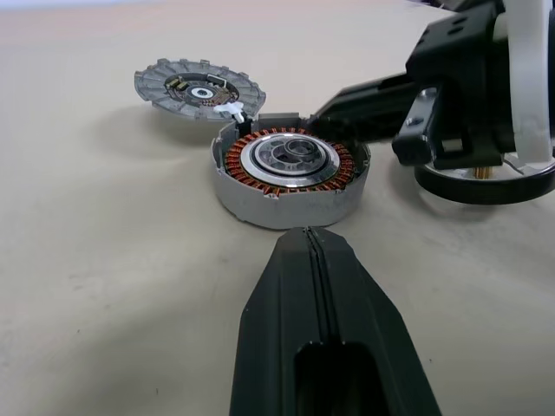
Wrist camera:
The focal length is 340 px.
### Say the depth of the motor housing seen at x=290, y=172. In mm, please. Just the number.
191

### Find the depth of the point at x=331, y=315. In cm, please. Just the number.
6.2

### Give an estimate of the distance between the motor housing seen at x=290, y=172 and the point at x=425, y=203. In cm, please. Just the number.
8.9

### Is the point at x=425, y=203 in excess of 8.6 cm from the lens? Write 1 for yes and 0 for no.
1

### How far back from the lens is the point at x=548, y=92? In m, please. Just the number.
0.110

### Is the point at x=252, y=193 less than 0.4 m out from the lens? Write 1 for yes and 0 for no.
1

